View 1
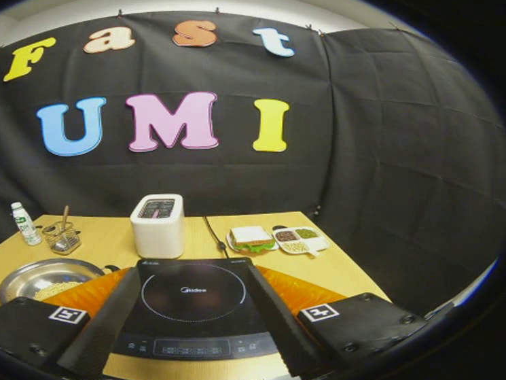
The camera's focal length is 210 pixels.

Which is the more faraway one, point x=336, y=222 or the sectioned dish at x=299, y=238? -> Point x=336, y=222
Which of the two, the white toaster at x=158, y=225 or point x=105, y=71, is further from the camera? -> Point x=105, y=71
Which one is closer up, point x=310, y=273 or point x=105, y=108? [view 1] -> Point x=310, y=273
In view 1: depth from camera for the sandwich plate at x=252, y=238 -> 55 centimetres
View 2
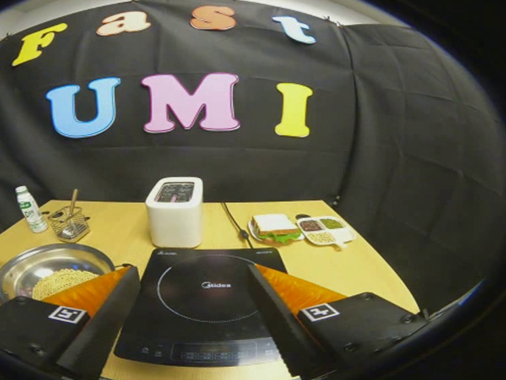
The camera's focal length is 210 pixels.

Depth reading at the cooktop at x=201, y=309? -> 25 centimetres
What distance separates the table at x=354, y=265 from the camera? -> 42 centimetres
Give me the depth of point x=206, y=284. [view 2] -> 31 centimetres
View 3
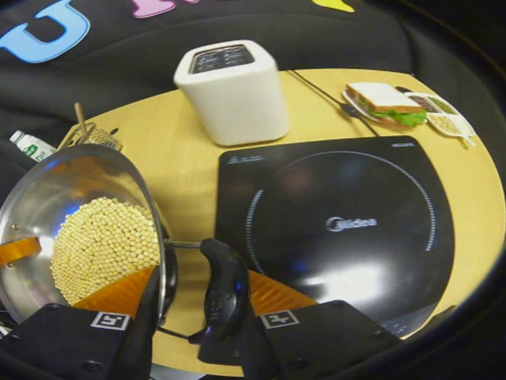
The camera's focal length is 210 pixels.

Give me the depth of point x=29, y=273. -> 11 centimetres
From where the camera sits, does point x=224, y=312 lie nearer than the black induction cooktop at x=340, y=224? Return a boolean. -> True
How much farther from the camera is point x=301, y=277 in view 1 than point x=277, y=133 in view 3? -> 16 centimetres
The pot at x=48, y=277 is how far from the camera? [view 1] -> 25 centimetres
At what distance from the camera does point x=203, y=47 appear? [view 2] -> 55 centimetres
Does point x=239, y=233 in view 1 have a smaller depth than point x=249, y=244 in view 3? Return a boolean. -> False
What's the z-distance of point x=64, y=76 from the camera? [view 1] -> 44 centimetres
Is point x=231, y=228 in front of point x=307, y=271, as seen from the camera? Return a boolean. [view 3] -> False
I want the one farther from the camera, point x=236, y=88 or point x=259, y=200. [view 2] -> Point x=259, y=200
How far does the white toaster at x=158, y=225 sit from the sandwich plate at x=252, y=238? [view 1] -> 25 centimetres
